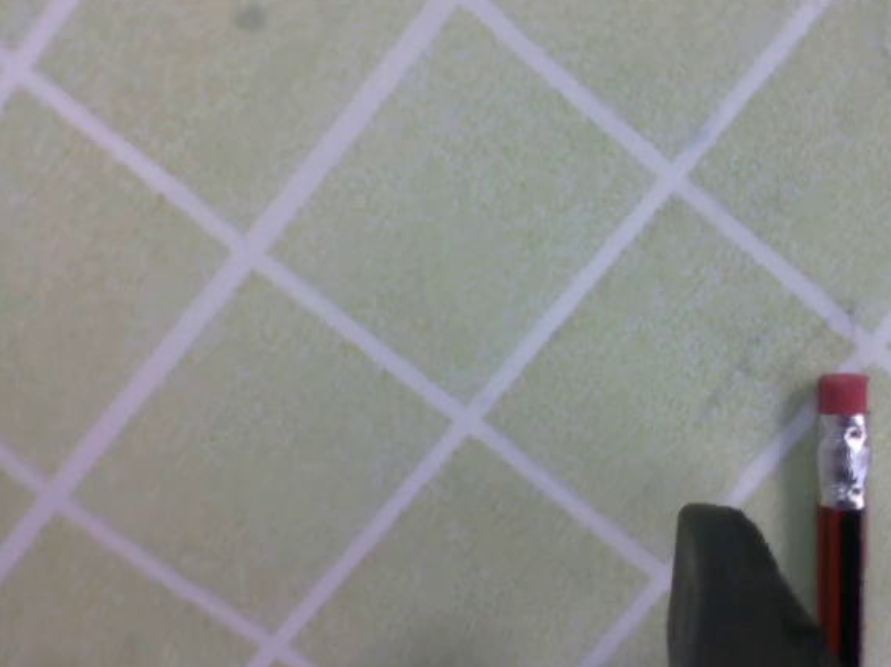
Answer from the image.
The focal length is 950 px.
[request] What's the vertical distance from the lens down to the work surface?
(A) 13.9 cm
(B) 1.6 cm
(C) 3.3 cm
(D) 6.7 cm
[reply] A
